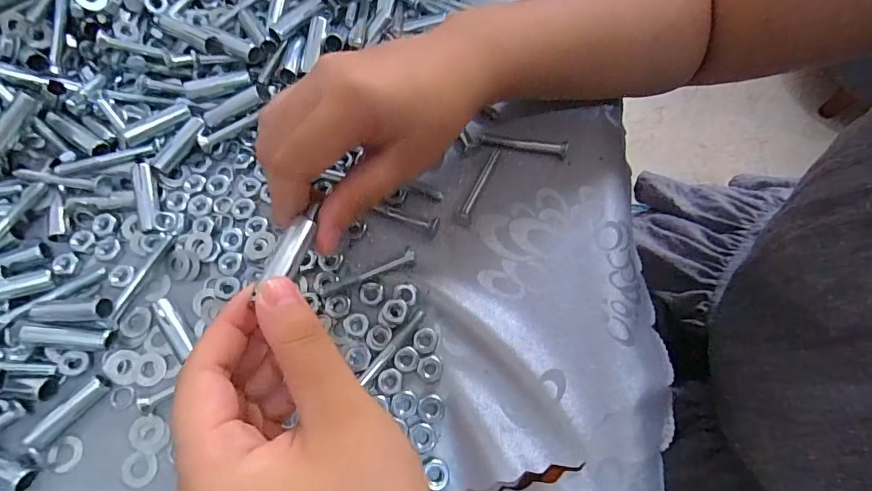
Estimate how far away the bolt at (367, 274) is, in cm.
25.2
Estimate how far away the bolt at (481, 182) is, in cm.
28.0
